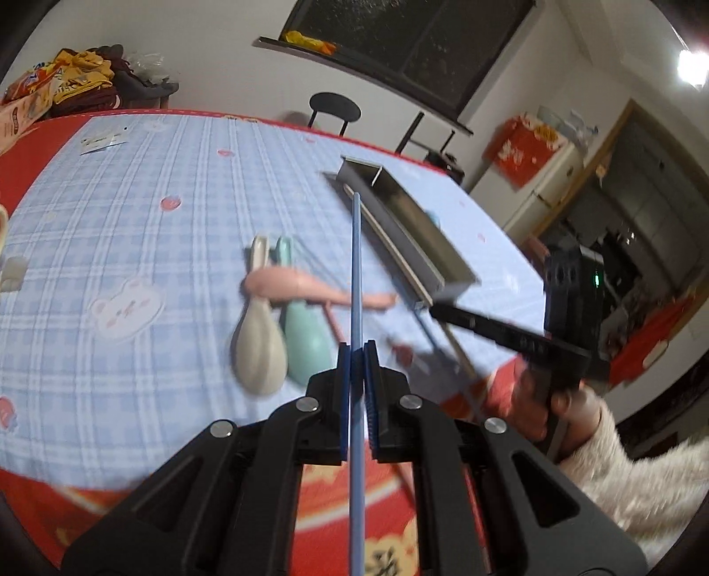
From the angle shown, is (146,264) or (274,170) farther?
(274,170)

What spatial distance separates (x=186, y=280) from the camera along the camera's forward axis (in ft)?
0.648

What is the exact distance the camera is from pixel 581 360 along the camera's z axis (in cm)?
14.5

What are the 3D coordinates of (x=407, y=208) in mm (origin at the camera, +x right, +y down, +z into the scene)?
(88, -124, 431)

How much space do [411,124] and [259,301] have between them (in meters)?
1.685

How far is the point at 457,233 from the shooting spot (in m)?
0.528

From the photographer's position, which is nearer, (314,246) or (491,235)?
(314,246)

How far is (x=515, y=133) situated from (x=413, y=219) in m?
1.947

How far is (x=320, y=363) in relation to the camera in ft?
0.642

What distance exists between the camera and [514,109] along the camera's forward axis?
1572mm

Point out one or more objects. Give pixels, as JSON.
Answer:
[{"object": "blue chopstick", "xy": [357, 275]}]

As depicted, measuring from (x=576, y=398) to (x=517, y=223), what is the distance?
195.7 cm

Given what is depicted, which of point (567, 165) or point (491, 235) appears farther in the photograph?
point (567, 165)

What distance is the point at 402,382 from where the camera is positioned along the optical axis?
9.3 cm

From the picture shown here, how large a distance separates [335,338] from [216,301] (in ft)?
0.343

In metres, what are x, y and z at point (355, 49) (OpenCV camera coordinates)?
(0.006, -1.245, 1.054)

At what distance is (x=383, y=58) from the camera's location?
1150 millimetres

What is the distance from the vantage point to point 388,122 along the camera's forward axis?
1422mm
